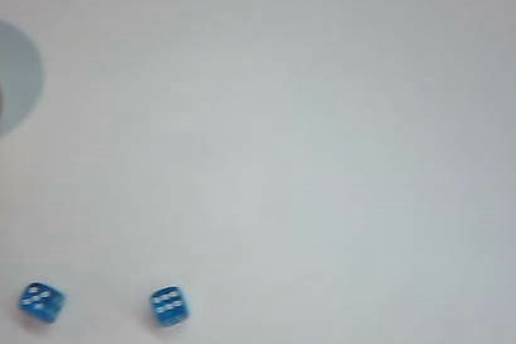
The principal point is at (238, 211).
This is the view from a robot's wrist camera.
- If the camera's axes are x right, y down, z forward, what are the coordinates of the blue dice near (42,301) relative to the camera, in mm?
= -73, 33, 215
